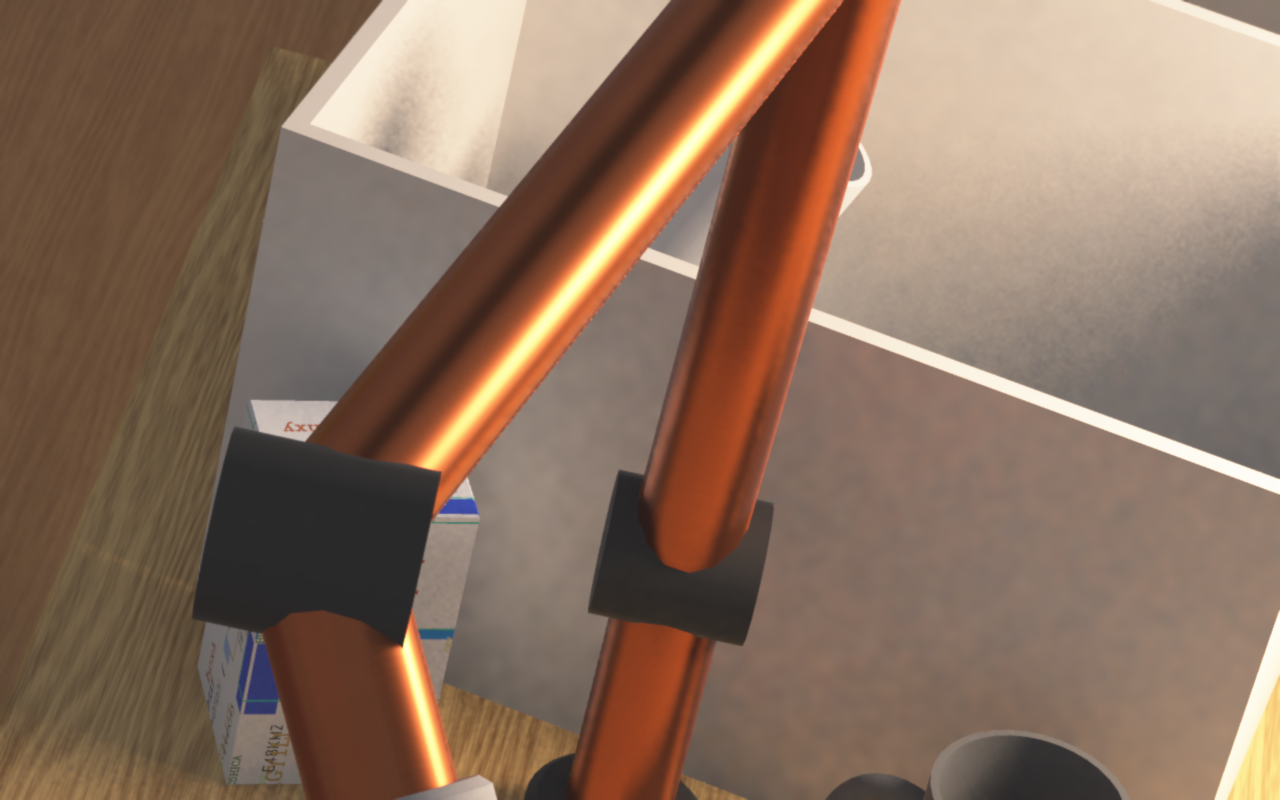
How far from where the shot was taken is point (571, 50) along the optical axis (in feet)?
7.401

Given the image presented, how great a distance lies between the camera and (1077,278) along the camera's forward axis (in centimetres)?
223.1

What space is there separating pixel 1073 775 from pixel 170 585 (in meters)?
0.375

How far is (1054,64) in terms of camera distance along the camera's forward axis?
2181 millimetres

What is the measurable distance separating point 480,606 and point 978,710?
198 millimetres

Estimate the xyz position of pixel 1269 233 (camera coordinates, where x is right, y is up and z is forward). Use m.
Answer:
(0.257, 0.068, 2.189)

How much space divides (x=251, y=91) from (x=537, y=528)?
185.1cm

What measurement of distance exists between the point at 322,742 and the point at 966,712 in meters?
0.625

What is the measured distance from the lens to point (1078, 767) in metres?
1.941

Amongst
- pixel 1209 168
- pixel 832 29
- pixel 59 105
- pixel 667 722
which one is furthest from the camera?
pixel 59 105

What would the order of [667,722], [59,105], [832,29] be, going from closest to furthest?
[832,29], [667,722], [59,105]

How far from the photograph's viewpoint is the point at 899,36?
7.214 ft

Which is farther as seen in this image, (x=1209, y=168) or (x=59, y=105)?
(x=59, y=105)

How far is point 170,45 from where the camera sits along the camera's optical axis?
3.861m

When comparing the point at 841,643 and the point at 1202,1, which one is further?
the point at 1202,1

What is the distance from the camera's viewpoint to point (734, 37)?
1559mm

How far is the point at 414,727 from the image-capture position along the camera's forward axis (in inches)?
55.45

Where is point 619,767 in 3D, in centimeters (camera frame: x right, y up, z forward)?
(-0.7, -13.3, 194.7)

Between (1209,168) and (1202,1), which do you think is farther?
(1202,1)

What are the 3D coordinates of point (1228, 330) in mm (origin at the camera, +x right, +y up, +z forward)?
(244, 29, 2220)

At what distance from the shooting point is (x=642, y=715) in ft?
6.334

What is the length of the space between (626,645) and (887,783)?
0.107 m

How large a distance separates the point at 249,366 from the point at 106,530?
0.401 feet
